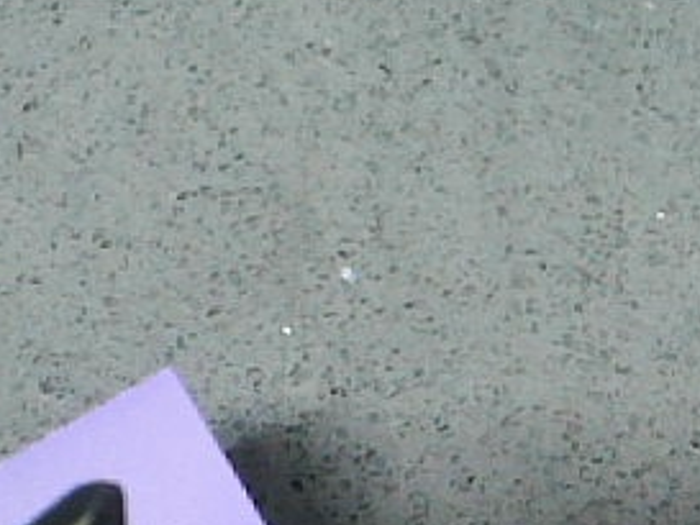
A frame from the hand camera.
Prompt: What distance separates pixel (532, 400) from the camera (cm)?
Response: around 30.9 centimetres

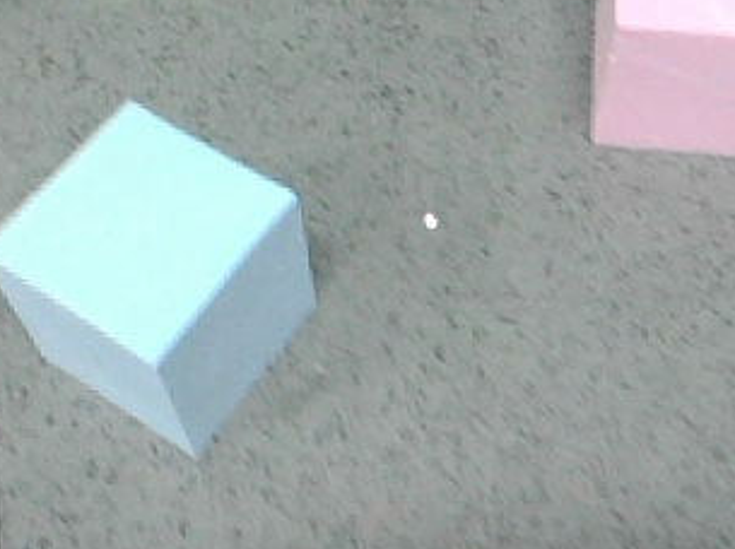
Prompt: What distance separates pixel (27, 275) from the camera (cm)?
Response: around 30.7 centimetres

